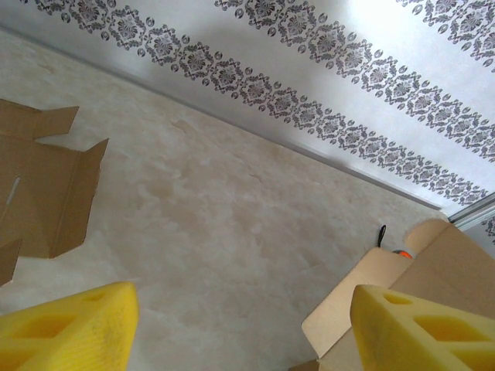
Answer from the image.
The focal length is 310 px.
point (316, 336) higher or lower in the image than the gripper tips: Lower
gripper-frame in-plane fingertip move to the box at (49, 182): Left: 22.9 centimeters and down: 7.7 centimeters
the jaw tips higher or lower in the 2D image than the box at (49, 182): Lower
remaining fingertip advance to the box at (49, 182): 25.0 centimeters
